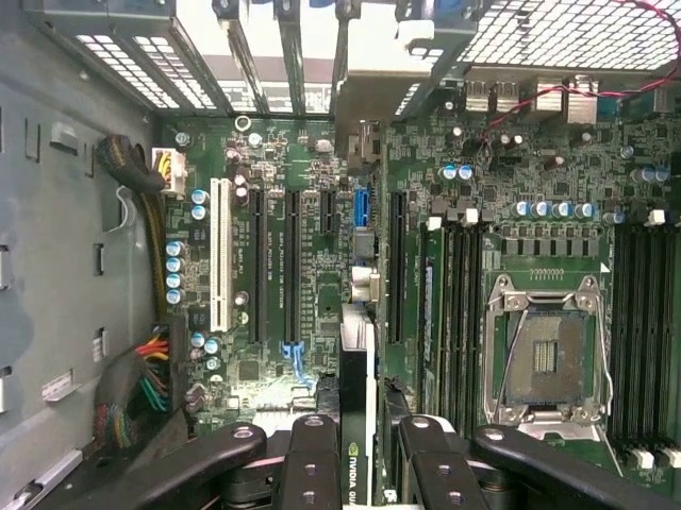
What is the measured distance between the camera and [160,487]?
7.7 cm

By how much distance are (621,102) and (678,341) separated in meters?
0.156

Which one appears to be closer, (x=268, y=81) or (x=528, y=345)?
(x=268, y=81)

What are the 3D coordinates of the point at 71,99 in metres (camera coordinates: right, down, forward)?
(-0.105, -0.063, 0.163)

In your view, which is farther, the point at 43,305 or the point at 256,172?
the point at 256,172

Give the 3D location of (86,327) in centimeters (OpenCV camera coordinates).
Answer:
(-10.7, 2.9, 17.6)

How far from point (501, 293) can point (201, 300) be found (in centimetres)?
18.0

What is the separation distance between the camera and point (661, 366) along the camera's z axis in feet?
0.856

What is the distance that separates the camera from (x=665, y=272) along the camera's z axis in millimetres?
259

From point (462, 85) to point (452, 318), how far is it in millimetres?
133

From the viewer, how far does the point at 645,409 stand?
0.262 m

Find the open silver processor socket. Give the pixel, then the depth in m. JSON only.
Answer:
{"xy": [544, 356], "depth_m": 0.259}

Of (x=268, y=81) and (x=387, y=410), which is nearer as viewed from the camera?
(x=387, y=410)

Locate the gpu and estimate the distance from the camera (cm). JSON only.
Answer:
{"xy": [356, 393], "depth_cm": 12.8}

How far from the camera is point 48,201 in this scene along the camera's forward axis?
5.93 inches

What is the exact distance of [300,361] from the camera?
233 millimetres

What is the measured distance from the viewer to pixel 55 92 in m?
0.153

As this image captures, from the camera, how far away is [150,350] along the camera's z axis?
0.208 meters

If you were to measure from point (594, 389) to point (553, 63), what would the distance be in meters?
0.196
